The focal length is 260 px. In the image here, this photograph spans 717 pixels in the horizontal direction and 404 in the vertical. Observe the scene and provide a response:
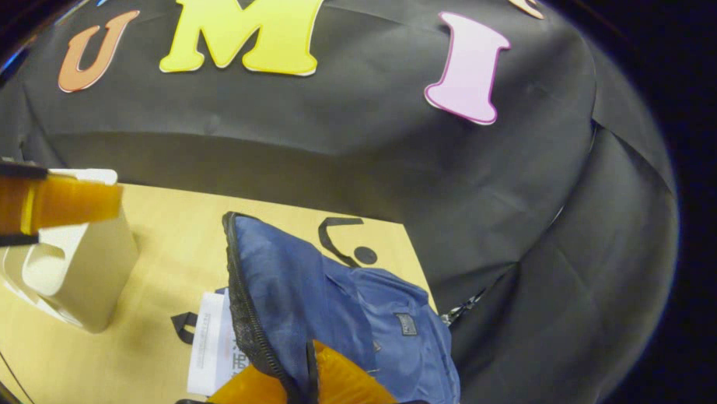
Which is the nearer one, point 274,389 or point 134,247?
point 274,389

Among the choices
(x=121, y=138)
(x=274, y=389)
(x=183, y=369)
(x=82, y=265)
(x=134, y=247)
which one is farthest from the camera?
(x=121, y=138)

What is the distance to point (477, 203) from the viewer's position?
2.147 ft

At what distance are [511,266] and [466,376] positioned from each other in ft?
1.62

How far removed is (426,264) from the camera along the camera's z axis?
2.582 ft

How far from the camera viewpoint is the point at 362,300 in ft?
1.26

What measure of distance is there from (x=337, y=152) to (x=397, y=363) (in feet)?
1.54

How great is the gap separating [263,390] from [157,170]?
695mm

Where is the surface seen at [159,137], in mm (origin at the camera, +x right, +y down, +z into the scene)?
(-452, -211, 469)

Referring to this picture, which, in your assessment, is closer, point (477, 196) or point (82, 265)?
point (82, 265)

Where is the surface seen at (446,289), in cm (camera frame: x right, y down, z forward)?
(33.3, 33.0, 84.2)

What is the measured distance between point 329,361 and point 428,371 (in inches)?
11.66

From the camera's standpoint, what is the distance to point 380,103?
1.625ft

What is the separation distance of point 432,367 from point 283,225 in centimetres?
46.2

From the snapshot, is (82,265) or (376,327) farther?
(376,327)

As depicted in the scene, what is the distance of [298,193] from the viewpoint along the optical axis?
63.2 cm

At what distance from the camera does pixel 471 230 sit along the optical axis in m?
0.70

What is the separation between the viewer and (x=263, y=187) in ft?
2.00

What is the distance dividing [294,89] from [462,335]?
1.07 m

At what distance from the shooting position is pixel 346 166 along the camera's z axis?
1.922 feet

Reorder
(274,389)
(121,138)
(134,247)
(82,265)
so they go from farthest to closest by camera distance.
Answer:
(121,138) → (134,247) → (82,265) → (274,389)

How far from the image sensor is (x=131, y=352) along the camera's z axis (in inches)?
7.81

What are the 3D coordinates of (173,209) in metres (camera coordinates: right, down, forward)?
(-0.436, -0.001, 0.504)
